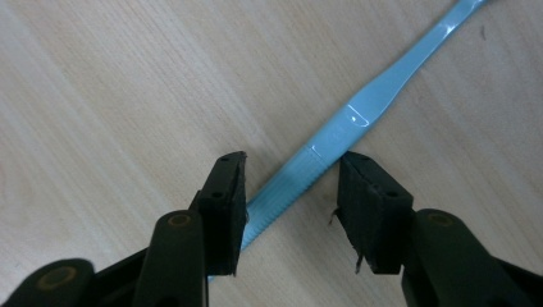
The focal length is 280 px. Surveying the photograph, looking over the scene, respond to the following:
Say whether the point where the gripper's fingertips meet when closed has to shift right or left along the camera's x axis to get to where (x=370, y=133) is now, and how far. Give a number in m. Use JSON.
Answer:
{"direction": "right", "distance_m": 0.027}

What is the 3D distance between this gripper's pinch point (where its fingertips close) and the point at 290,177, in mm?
6

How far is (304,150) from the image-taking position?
4.19 inches

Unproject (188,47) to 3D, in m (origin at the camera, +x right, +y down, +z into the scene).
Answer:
(-0.031, -0.040, 0.105)

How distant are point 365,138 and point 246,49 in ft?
0.182

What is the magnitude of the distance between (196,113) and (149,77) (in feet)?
0.077

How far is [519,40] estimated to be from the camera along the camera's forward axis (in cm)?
9.1

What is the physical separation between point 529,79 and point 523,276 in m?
0.073

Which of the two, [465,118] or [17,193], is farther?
[17,193]

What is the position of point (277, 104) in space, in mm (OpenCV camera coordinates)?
(2, -19, 105)

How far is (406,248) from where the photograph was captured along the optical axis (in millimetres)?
66

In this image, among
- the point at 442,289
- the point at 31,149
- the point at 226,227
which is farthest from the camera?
the point at 31,149

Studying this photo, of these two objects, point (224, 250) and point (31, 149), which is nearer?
point (224, 250)

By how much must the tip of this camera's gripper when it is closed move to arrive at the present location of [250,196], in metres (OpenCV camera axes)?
(-0.018, 0.010, 0.002)

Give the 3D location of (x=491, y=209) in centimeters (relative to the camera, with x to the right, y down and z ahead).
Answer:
(8.3, 2.1, 10.4)

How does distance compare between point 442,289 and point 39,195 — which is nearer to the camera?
point 442,289

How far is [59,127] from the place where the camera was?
0.390 feet

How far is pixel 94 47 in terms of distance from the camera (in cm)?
11.0

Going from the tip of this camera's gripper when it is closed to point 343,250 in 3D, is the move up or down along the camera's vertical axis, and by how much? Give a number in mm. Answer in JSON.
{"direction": "down", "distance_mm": 32}

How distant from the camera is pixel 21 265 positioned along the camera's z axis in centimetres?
13.8

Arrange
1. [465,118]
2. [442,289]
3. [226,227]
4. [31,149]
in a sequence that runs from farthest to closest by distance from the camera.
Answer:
[31,149] > [465,118] > [226,227] > [442,289]

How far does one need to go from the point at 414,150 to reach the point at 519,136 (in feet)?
0.115

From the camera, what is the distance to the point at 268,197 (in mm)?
111

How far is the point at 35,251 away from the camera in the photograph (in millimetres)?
135

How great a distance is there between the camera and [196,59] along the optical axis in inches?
4.16

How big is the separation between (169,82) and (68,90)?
0.045 meters

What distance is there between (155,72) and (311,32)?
2.43 inches
